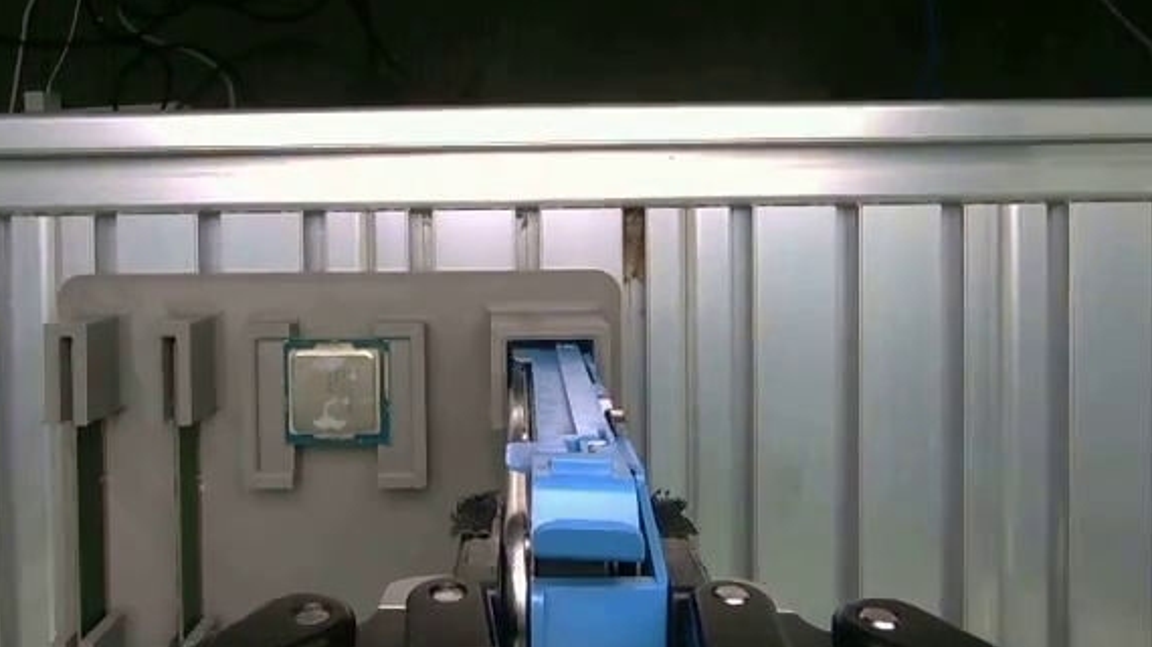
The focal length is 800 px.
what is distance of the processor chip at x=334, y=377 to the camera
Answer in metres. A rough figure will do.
0.28 metres.
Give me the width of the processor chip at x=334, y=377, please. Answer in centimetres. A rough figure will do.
3 centimetres.
